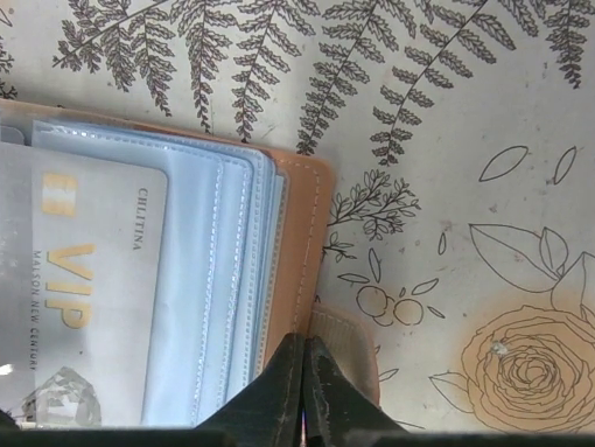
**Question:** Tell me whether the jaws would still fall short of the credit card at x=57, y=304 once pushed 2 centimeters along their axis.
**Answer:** no

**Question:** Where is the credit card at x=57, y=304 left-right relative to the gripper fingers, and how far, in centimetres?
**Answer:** 7.2 centimeters left

